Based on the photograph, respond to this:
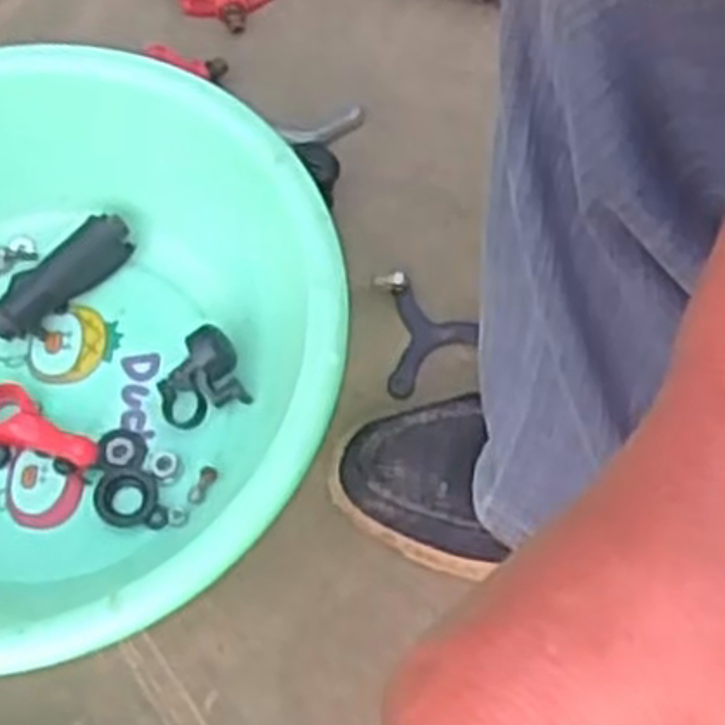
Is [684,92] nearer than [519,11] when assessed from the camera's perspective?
Yes

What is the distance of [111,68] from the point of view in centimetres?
69.2

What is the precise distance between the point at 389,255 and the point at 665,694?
61.7 cm

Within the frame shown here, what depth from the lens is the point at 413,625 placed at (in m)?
0.693

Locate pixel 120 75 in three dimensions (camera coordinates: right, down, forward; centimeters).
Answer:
(-14.1, -16.7, 69.4)

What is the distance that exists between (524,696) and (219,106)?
549mm

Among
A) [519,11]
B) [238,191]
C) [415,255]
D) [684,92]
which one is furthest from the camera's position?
[415,255]

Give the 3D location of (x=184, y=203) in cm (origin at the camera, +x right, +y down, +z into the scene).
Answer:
(-11.1, -10.0, 75.0)

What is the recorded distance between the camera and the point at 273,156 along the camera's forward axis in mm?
663

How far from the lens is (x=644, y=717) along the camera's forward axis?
180 mm

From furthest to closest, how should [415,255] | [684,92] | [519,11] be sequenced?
1. [415,255]
2. [519,11]
3. [684,92]

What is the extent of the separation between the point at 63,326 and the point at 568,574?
61.2cm

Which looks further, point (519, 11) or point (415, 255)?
point (415, 255)

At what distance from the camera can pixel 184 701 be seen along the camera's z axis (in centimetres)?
66.7

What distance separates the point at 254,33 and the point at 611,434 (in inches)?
19.21

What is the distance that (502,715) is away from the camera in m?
0.185

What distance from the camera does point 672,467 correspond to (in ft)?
0.662

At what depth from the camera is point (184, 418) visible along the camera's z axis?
0.731 meters

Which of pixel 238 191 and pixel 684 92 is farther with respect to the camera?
pixel 238 191

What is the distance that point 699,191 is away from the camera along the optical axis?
38.1 cm

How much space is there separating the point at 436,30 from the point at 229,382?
34.1 centimetres

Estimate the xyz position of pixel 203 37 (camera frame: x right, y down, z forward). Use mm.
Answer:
(-116, -237, 865)

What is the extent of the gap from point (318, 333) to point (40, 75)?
232 mm
